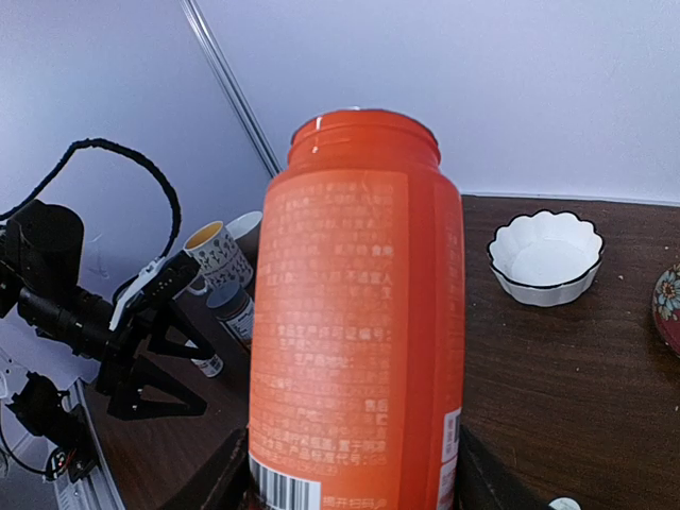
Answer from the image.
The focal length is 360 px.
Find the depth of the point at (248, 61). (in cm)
75.3
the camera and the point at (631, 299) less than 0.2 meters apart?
Nope.
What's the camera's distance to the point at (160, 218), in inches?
29.9
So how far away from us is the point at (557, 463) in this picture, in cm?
22.1
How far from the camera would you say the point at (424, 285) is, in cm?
7.1
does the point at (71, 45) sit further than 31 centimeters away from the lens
Yep.
